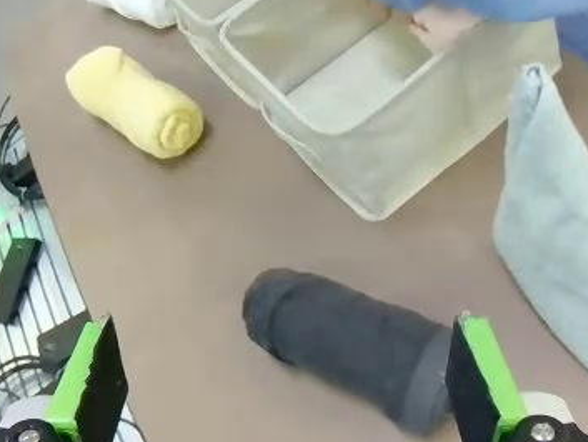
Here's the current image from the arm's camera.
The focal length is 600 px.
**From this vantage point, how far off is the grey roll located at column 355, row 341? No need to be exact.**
46 centimeters

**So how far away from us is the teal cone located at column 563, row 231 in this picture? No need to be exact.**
40 centimeters

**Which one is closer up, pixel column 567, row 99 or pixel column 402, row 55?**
pixel column 567, row 99

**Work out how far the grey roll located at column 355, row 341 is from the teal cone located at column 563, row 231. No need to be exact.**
18 centimeters

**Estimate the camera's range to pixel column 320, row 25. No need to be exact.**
67 centimeters

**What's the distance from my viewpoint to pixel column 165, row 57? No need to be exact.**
83 centimeters

